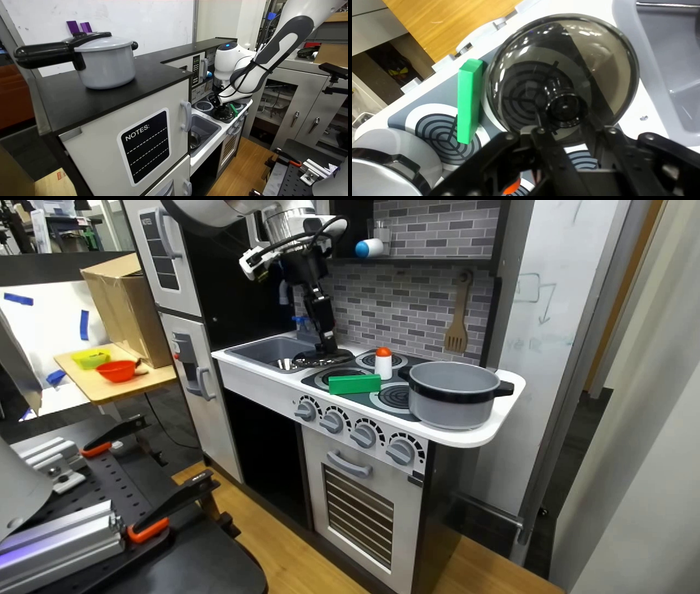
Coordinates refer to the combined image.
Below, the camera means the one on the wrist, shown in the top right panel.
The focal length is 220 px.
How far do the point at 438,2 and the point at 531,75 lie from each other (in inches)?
26.78

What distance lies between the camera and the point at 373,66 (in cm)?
87.8

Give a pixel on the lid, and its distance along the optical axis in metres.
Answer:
[563,63], 0.155 metres

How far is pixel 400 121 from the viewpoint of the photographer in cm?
27.4

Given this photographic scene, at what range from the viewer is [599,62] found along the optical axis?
0.512 ft

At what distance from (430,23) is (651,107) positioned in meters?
0.746

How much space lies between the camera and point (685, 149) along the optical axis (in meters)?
0.110

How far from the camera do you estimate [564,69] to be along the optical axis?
6.12 inches

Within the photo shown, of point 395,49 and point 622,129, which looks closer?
point 622,129

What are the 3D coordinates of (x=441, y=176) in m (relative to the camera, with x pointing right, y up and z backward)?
(-0.119, -0.110, -0.304)

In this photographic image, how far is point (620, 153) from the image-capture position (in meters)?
0.098

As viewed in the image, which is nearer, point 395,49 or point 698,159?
point 698,159

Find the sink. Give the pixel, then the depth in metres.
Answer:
(649, 64), 0.185 metres

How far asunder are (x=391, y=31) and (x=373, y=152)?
0.786 metres

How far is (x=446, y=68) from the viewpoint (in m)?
0.224

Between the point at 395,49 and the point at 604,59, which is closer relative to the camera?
the point at 604,59

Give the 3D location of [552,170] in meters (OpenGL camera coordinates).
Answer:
(0.011, -0.029, -0.087)

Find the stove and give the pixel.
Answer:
(446,92)

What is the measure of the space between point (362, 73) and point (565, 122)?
2.974 feet

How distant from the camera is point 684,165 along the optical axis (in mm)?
101

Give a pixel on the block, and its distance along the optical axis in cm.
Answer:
[467,104], 20.9 cm
